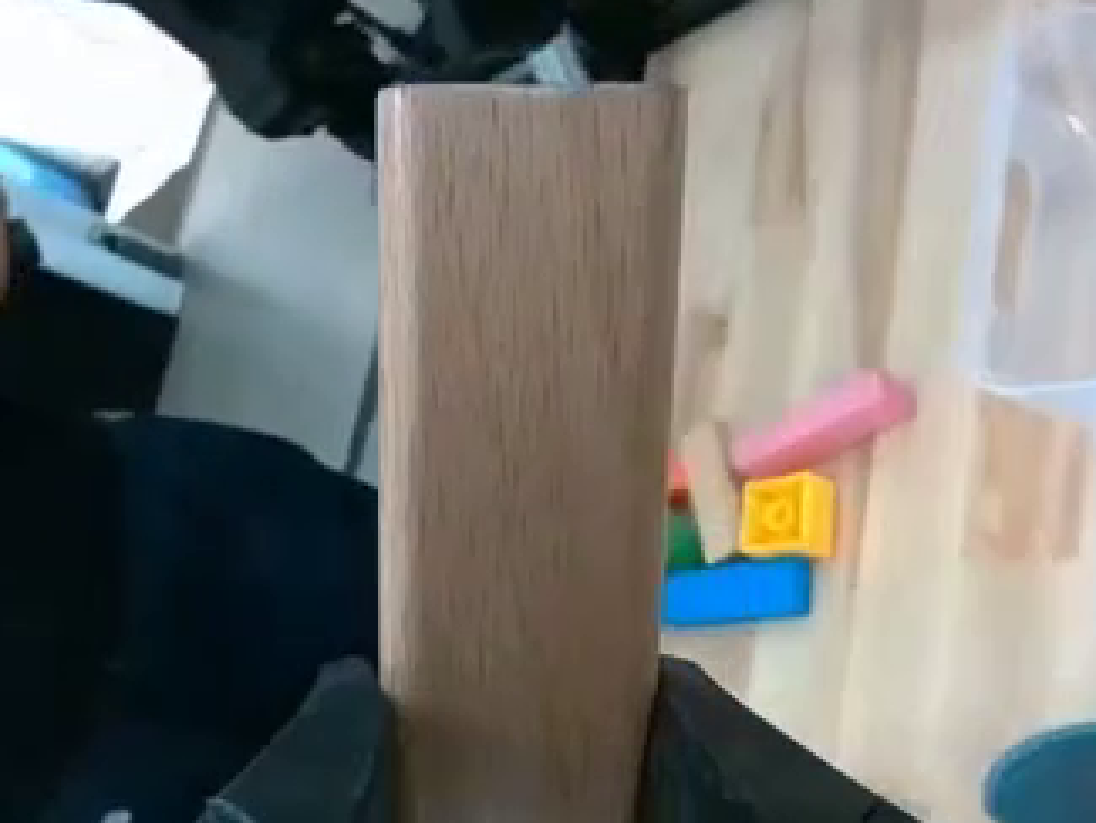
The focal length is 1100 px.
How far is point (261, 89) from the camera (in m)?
0.81
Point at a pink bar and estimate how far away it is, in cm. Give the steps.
Pixel: (861, 406)
Opposite edges: (737, 475), (903, 384)
Apparent size = √((903 - 737)² + (475 - 384)²) = 189 px
True size ≈ 7.9 cm
Depth = focal length × true size / apparent size = 1100 × 7.9 / 189 = 46.0 cm
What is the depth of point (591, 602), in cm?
9.2
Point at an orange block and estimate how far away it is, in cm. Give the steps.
Pixel: (787, 507)
Opposite edges: (743, 516), (834, 516)
Apparent size = 834 - 743 = 91 px
True size ≈ 3.8 cm
Depth = focal length × true size / apparent size = 1100 × 3.8 / 91 = 45.9 cm
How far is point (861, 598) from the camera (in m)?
0.45
